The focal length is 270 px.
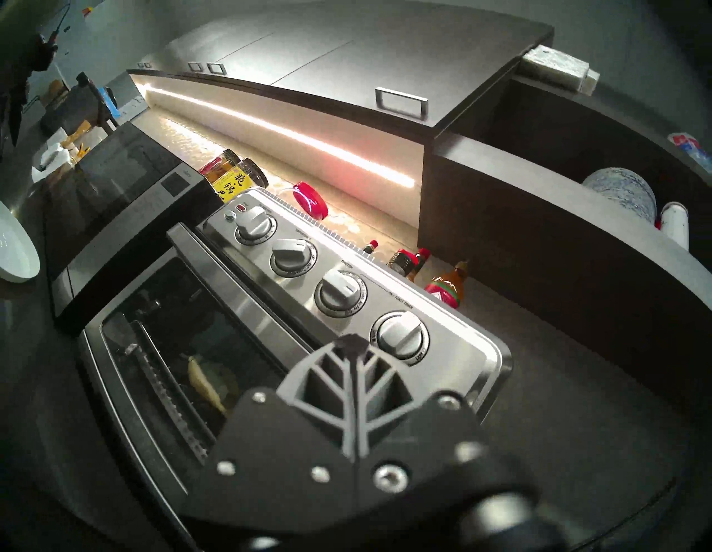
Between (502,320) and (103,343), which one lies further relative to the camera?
(502,320)

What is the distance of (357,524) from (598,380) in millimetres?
710

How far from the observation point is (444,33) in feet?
2.197

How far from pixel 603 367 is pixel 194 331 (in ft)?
2.515

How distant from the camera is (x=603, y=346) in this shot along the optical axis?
47.7 cm

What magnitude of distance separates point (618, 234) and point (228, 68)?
3.599 ft

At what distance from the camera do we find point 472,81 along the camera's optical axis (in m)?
0.490

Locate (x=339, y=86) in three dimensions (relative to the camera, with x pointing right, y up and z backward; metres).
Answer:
(-0.028, 0.399, -0.557)

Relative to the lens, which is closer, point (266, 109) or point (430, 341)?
point (430, 341)

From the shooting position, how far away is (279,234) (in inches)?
12.13

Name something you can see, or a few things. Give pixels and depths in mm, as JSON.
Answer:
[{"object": "pale bagel", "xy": [206, 383], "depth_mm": 271}, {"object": "stainless-steel oven", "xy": [300, 308], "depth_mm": 256}]

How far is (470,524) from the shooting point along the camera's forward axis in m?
0.039

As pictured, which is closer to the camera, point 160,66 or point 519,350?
point 519,350

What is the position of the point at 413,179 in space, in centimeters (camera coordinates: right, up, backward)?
(13.1, 19.3, -56.9)

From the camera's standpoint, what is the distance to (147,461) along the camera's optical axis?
0.187m

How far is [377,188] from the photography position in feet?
2.314

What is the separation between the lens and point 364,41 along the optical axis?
27.52 inches

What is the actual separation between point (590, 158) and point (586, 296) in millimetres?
387
